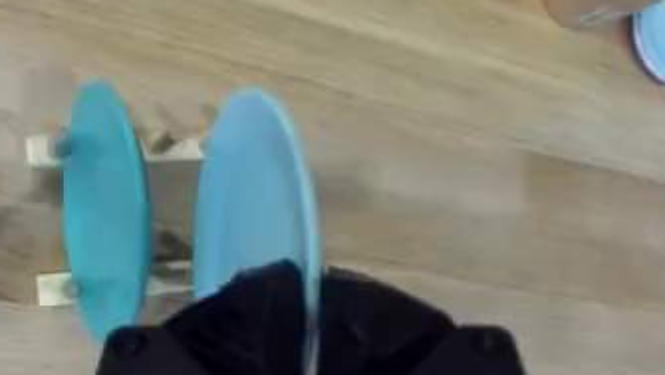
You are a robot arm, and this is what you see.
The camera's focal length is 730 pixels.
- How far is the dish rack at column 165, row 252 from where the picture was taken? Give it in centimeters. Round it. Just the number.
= 37
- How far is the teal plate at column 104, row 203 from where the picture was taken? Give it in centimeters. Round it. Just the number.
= 30
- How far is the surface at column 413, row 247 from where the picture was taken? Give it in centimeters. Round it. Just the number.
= 44
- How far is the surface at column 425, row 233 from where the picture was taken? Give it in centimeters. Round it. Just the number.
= 44
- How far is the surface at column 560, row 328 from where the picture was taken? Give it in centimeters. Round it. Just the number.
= 48
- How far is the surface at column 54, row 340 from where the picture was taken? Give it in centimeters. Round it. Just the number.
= 36
